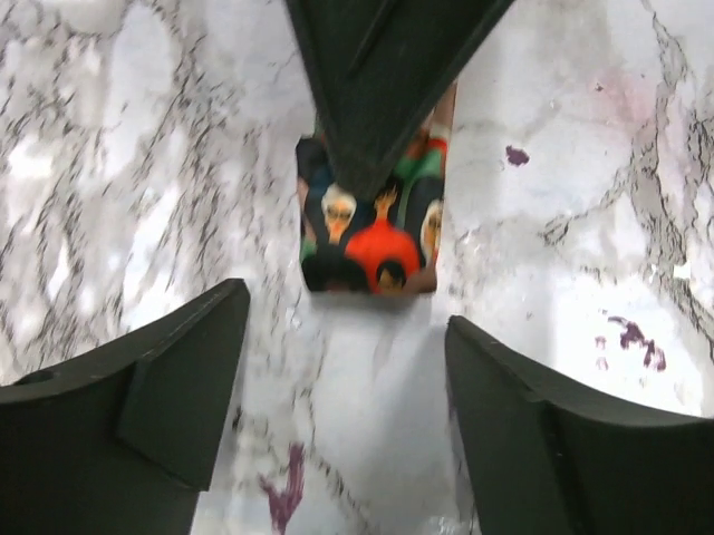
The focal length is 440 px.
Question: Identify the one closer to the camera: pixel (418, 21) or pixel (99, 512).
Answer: pixel (99, 512)

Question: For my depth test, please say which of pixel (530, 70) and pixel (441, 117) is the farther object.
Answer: pixel (530, 70)

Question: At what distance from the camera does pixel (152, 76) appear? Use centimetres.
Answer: 16.9 centimetres

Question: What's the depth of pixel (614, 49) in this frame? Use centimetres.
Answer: 18.5 centimetres

